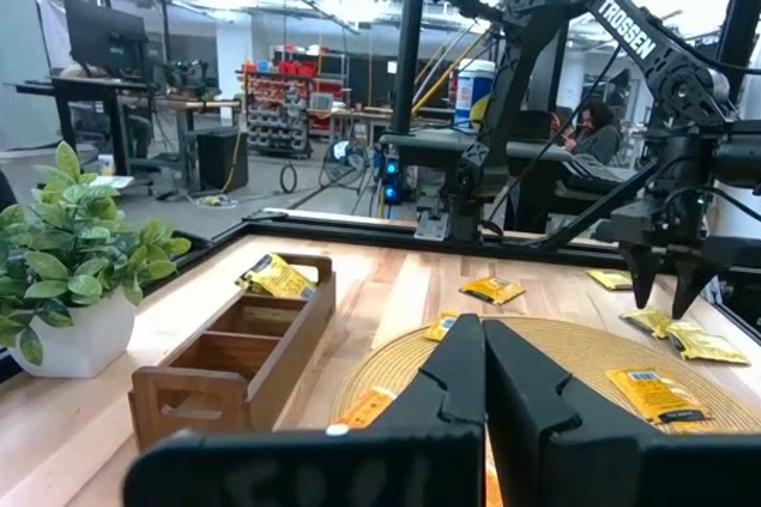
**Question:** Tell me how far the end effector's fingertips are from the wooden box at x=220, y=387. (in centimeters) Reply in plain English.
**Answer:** The wooden box at x=220, y=387 is located 25.8 cm from the end effector's fingertips.

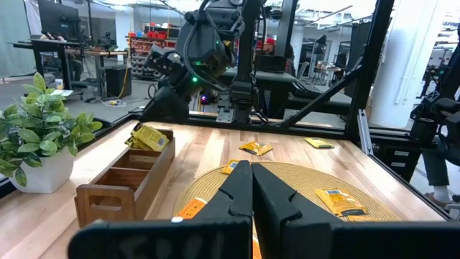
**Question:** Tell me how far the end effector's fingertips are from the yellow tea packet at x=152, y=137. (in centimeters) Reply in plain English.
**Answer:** The yellow tea packet at x=152, y=137 is located 40.9 cm from the end effector's fingertips.

